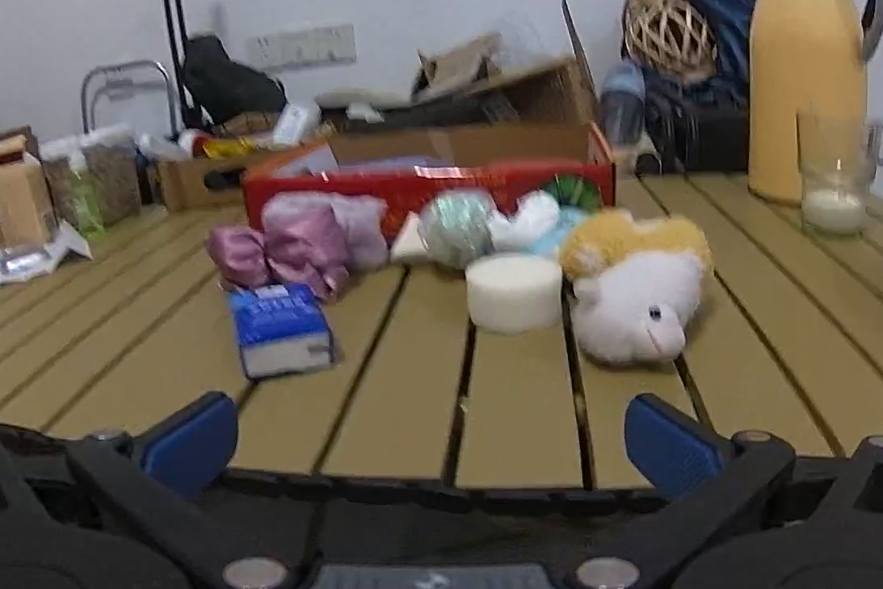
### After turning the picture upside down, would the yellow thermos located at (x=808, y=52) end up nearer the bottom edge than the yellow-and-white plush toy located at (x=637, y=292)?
Yes.

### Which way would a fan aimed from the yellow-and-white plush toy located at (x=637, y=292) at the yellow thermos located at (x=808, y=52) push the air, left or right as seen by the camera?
Right.

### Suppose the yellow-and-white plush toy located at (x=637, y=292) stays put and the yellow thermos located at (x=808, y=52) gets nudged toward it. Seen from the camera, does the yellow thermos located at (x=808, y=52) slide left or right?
Left.

